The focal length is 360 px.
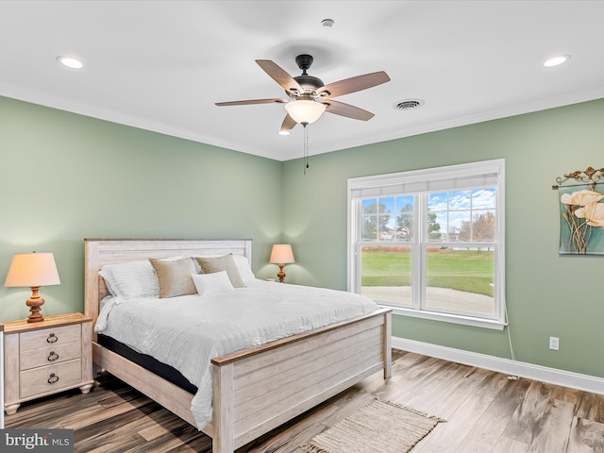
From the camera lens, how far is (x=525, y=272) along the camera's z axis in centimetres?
355

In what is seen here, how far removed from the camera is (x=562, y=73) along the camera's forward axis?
9.38ft

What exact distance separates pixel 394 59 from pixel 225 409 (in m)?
2.62

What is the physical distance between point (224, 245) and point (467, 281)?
9.74 feet

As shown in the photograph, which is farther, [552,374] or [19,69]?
[552,374]

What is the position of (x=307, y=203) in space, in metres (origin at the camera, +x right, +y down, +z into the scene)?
(0.08, -0.35, 5.44)

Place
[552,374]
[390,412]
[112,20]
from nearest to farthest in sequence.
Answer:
[112,20]
[390,412]
[552,374]

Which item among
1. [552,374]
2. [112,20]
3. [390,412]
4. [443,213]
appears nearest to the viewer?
[112,20]

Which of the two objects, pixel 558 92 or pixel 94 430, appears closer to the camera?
pixel 94 430

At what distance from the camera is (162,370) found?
2553 mm

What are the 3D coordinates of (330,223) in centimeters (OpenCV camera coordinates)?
(41, -5, 516)

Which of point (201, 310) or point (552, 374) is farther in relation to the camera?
point (552, 374)

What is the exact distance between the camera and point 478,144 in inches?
152

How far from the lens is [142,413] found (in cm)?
277

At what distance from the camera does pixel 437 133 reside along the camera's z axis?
13.7 ft

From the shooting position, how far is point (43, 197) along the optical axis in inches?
133

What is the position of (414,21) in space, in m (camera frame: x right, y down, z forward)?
(0.68, -1.24, 2.18)

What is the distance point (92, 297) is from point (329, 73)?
9.92 feet

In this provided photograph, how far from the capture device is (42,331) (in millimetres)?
2959

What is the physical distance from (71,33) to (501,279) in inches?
165

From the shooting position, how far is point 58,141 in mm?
3459

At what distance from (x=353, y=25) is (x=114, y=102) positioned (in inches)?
98.2

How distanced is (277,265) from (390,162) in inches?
90.5
